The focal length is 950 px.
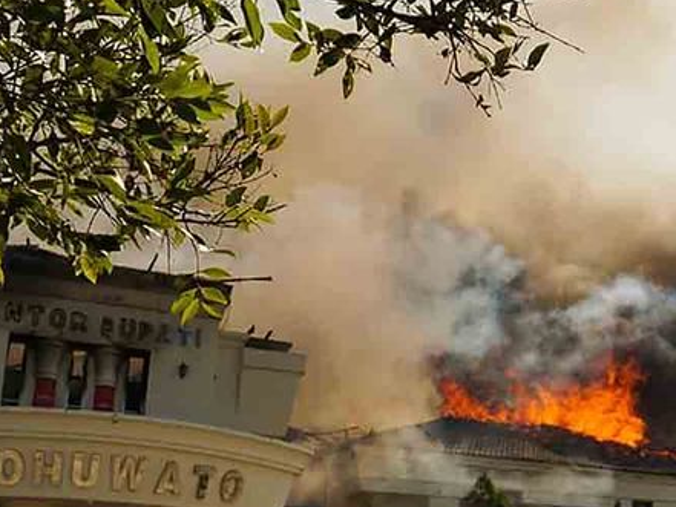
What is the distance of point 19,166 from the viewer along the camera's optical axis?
4327 millimetres

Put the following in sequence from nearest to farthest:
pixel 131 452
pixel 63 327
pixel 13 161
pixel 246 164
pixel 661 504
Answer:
1. pixel 13 161
2. pixel 246 164
3. pixel 131 452
4. pixel 63 327
5. pixel 661 504

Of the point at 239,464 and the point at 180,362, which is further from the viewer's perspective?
the point at 180,362

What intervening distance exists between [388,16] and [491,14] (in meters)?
0.49

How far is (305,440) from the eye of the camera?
2414 centimetres

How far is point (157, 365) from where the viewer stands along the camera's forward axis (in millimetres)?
20243

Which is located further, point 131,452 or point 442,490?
point 442,490

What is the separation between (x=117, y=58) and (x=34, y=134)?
0.65 m

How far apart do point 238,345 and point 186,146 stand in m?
15.6

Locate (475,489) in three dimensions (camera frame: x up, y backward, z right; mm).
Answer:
(-5306, -21216, 3103)

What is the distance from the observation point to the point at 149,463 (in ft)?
48.6

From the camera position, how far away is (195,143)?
5.77 m

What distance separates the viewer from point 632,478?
23.8 meters

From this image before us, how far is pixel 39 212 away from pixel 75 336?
14940mm

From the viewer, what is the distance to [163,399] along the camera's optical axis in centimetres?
2001

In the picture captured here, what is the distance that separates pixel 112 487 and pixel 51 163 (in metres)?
10.1

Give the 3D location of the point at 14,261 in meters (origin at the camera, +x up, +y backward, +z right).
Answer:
(-0.16, -19.70, -6.58)

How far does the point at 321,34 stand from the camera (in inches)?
195

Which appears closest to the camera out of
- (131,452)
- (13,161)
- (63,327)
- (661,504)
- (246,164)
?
(13,161)

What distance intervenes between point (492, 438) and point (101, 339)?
1098 cm

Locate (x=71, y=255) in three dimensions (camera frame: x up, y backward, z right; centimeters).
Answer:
(-1, -576, -159)

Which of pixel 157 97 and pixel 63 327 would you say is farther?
pixel 63 327

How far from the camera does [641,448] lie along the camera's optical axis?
2851cm
